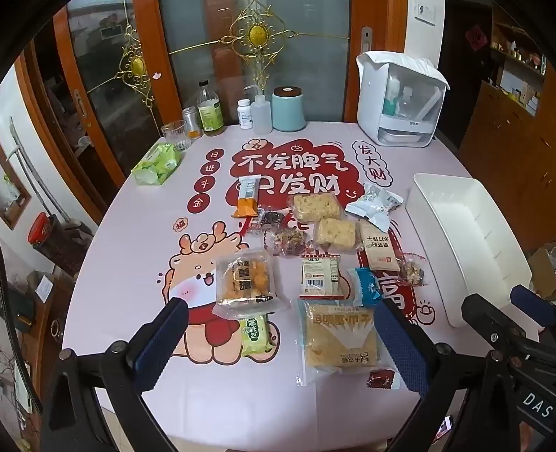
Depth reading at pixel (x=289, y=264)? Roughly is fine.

0.38 m

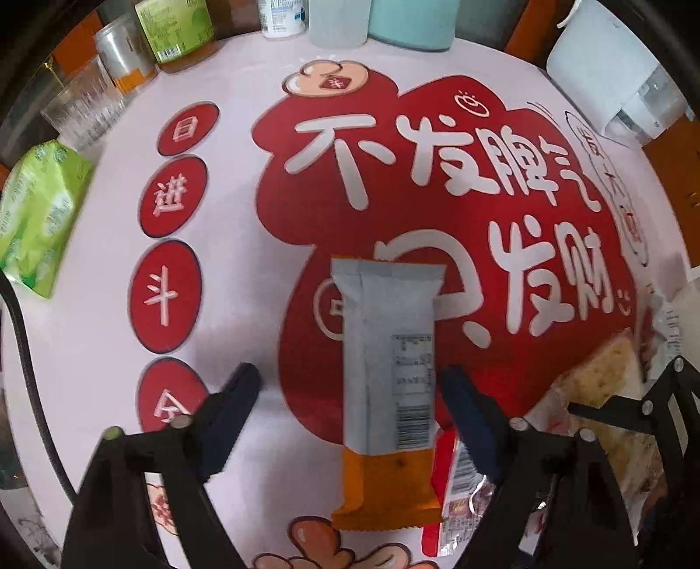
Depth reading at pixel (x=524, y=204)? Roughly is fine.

0.15 m

